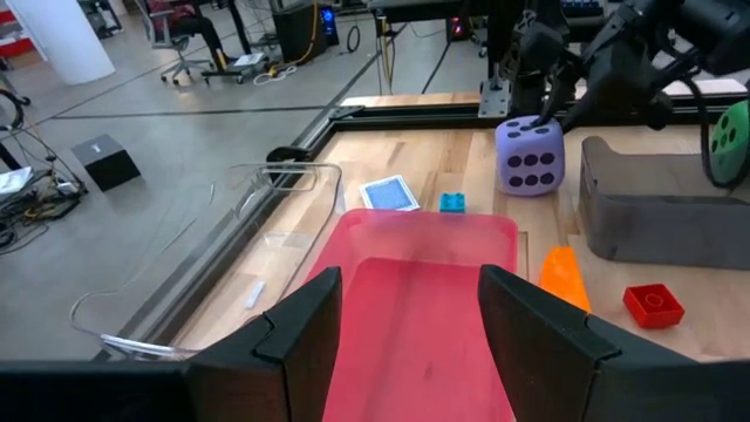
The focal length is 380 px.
> Which side of the small blue brick at pixel (451, 199) is its far side from the gripper, left or right, as the camera sees it?
Right.
> If an object sitting exactly at the photo's centre swapped places with the purple die at pixel (530, 145), which way would that object move, right or left?
Right.
> For a narrow frame that holds only half the photo, left or right, which half should go in so the grey tray at pixel (660, 218) is excluded?
Left.
